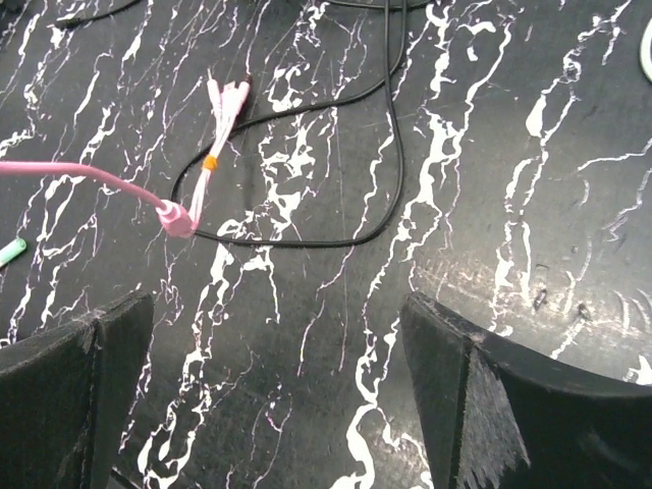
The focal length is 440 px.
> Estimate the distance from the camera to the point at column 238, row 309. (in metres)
roughly 0.325 meters
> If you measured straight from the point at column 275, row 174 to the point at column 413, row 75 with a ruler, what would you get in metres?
roughly 0.122 meters
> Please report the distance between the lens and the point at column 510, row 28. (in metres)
roughly 0.304 meters
